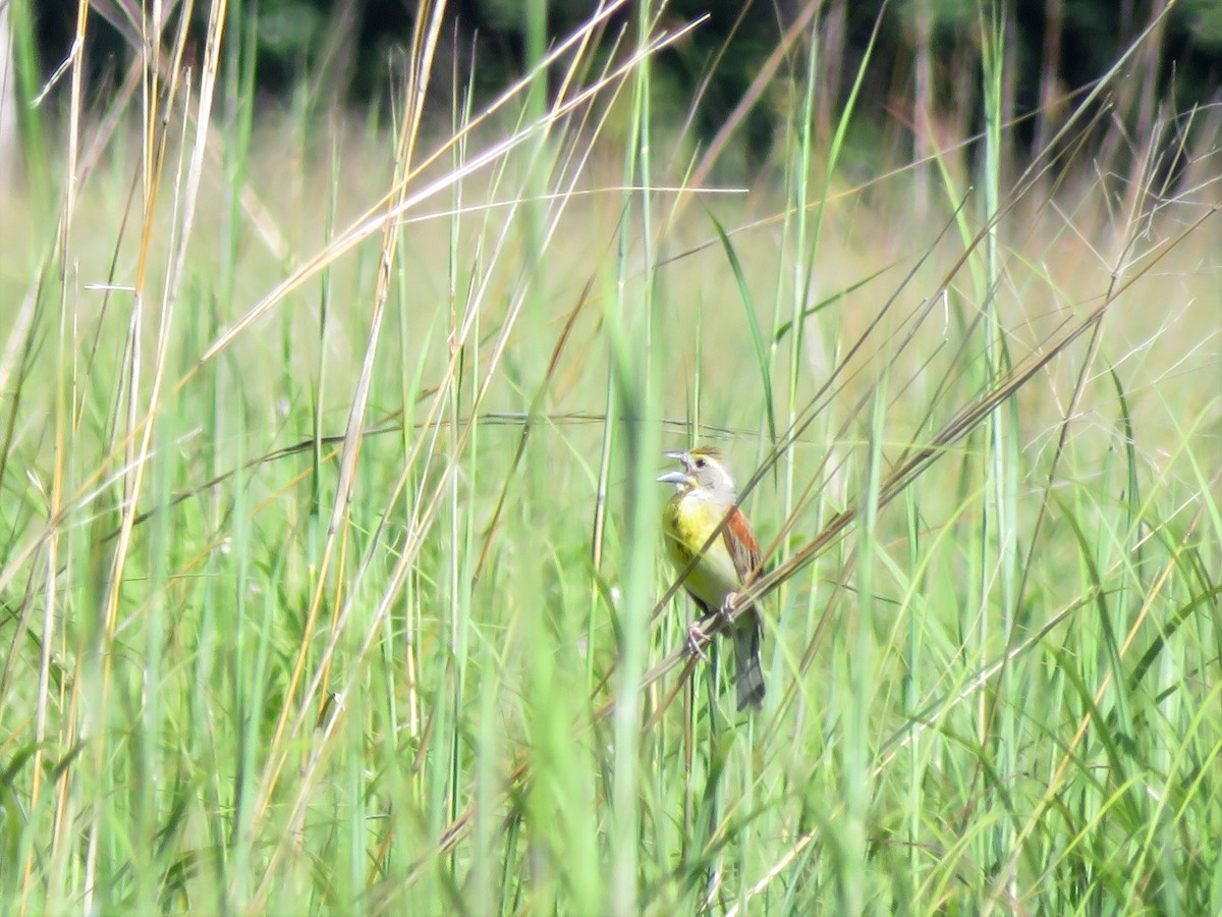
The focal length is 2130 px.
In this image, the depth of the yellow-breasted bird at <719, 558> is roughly 77.7 cm.
